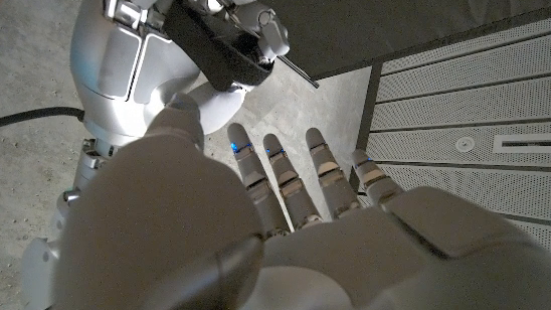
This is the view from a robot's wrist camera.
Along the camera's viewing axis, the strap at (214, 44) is 0.173 meters out.
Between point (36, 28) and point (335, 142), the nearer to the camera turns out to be point (36, 28).
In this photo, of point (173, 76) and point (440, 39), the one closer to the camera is point (173, 76).
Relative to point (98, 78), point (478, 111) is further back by 0.927 meters.
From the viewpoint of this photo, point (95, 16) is 0.155 meters away.
